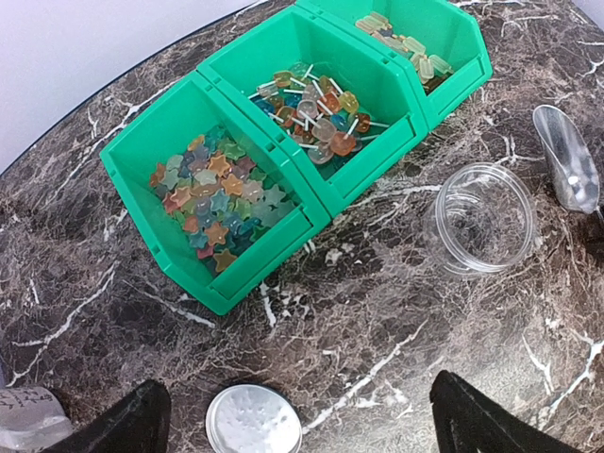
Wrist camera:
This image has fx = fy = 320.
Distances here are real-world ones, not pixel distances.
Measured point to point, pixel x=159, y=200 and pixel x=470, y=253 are 300 mm apart.
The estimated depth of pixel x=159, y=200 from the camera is 306 mm.
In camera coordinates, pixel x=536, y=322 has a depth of 230 mm.
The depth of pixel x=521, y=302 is 238 mm.
